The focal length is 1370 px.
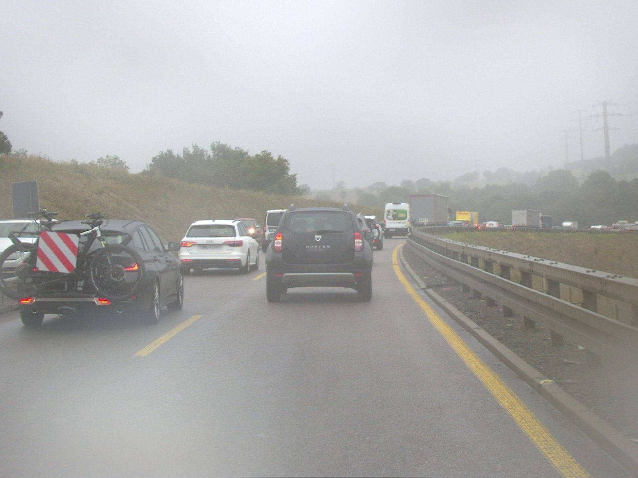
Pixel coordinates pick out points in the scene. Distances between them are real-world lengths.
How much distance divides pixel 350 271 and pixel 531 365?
987 centimetres

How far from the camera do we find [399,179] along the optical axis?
22318 mm

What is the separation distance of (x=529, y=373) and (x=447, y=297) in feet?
34.4

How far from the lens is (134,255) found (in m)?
16.8

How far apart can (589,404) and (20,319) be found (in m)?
8.64

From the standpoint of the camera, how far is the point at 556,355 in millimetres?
13401

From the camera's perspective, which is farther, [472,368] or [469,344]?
[469,344]

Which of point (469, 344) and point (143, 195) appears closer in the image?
point (469, 344)

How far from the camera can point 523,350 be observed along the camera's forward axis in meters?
13.8

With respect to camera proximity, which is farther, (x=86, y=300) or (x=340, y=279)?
(x=340, y=279)

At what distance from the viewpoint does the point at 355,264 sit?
22383 millimetres

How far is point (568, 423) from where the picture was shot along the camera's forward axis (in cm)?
954

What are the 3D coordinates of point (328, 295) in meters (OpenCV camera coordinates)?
(0.15, 0.92, 22.36)

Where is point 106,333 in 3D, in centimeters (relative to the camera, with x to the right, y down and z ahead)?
(-260, 115, 1673)

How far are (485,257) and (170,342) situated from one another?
6.84 m

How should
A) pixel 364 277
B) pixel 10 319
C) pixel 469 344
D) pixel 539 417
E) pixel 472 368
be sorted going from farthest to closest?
pixel 364 277, pixel 10 319, pixel 469 344, pixel 472 368, pixel 539 417

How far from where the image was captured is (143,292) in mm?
16754

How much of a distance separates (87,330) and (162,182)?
2.02m

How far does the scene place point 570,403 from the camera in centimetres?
1018

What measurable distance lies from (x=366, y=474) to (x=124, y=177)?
9554mm

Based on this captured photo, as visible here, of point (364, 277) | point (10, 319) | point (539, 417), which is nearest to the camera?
point (539, 417)

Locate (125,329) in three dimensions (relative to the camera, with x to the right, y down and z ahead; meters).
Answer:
(-2.42, 1.12, 17.08)

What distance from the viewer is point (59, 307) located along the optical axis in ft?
54.6
